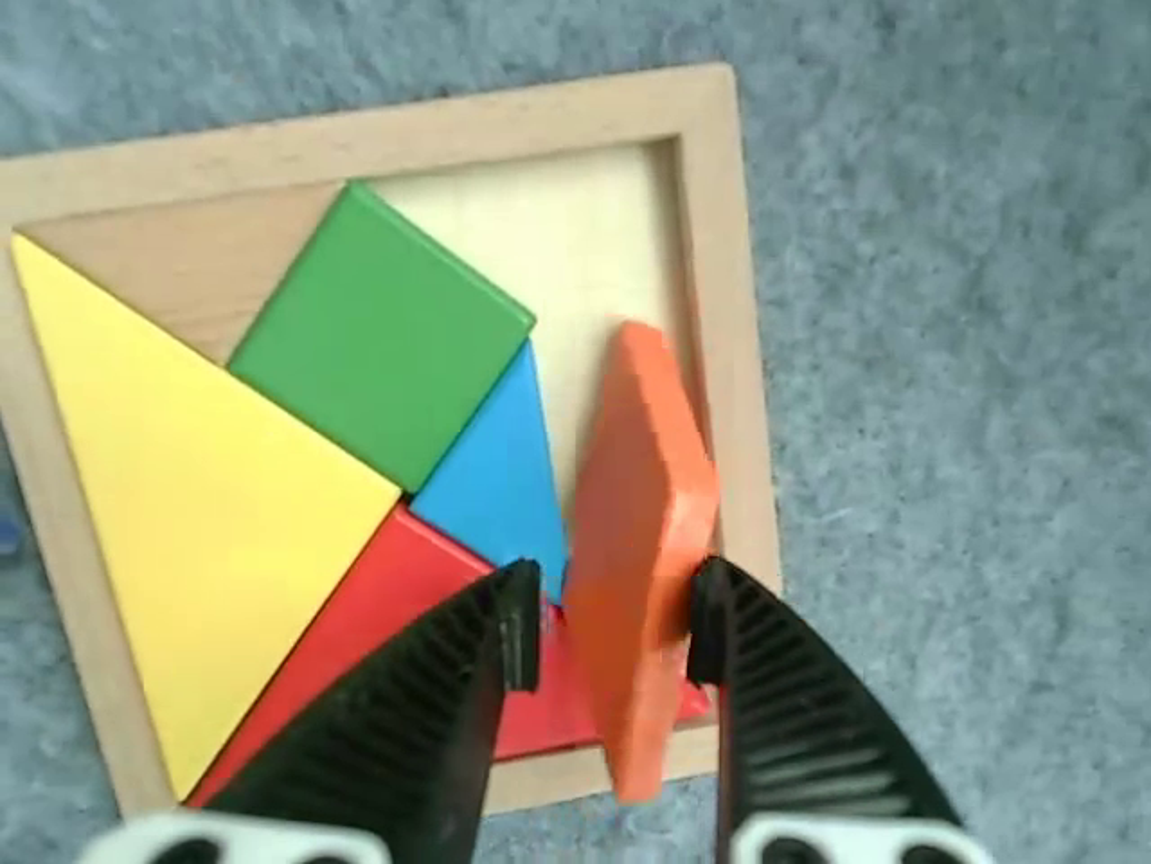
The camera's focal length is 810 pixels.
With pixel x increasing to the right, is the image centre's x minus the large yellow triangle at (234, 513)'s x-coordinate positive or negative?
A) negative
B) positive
B) positive
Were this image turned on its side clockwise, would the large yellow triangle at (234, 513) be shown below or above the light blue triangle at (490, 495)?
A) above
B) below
A) above
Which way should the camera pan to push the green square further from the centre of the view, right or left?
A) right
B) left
A) right
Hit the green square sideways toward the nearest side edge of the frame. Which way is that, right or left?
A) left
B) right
A) left
